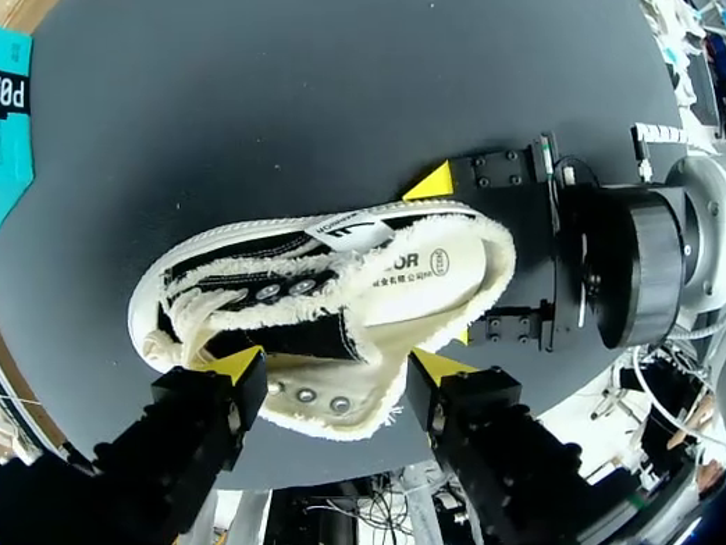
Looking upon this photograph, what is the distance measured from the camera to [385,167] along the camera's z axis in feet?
0.602

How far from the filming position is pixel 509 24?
15.2 cm

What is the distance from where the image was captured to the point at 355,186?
18.6 cm

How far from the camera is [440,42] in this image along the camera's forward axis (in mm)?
157

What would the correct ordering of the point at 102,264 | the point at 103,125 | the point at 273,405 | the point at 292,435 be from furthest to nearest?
the point at 292,435
the point at 102,264
the point at 103,125
the point at 273,405

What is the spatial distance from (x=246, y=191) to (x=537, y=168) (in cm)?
18.3

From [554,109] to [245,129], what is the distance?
0.793ft

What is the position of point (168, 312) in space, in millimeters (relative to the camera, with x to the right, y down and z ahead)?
(-107, 25, 138)

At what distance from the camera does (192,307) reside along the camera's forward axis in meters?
0.125

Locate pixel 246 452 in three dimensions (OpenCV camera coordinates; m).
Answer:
(-0.120, 0.200, 0.259)

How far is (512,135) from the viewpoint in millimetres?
182

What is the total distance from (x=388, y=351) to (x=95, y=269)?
0.858 ft

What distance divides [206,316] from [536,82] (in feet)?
0.906

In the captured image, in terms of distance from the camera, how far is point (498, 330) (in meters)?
0.179

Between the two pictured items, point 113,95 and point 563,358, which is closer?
point 113,95

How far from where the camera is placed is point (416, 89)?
16.8 centimetres

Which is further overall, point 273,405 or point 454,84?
point 454,84

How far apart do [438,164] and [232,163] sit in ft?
0.459

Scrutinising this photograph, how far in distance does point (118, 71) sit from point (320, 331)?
10.41 inches

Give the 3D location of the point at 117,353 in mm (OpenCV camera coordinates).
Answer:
(-245, 91, 214)

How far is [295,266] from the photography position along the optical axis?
0.131 meters

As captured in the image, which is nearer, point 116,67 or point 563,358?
point 116,67

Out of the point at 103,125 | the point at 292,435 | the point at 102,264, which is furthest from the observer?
the point at 292,435
